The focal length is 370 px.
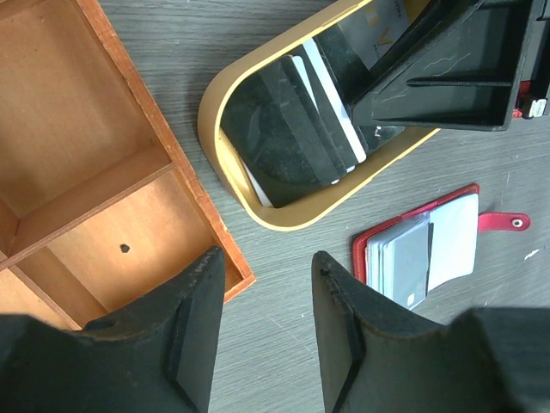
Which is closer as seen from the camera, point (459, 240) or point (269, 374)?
point (269, 374)

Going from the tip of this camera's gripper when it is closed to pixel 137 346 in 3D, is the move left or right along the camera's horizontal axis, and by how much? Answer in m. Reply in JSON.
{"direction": "left", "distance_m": 0.016}

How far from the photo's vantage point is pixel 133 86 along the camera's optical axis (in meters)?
0.156

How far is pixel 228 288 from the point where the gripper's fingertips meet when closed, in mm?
80

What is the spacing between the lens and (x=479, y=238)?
0.408 metres

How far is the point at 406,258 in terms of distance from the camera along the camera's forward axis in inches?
13.00

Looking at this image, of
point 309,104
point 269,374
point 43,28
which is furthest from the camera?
point 269,374

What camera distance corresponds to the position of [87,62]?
184mm

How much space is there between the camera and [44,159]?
189mm

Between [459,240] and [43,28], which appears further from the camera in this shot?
[459,240]

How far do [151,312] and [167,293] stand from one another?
0.014 m

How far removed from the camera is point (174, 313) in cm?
8.0

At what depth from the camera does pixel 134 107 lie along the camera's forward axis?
19.9 cm

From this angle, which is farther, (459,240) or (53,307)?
(459,240)

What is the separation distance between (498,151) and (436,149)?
9.1 cm

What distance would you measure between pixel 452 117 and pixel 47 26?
209mm

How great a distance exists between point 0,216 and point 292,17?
19.3cm

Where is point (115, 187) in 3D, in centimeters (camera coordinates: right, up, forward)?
(-7.6, 0.9, 17.7)

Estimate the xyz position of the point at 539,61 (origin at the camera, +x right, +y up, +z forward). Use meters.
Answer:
(0.130, 0.071, 0.182)

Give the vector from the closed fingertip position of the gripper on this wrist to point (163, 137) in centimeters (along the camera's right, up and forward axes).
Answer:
(-4.7, 5.0, 2.0)

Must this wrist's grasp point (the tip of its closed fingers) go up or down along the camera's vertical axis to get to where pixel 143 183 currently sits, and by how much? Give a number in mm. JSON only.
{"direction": "up", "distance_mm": 29}

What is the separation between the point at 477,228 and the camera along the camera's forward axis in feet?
1.304

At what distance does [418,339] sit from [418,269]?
32.7cm

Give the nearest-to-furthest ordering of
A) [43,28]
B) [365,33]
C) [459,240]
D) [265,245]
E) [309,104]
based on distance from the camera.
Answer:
[43,28]
[309,104]
[365,33]
[265,245]
[459,240]

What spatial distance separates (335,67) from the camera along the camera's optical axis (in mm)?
216

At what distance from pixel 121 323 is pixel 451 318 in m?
0.456

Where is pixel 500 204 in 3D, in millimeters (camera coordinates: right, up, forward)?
(246, 2, 405)
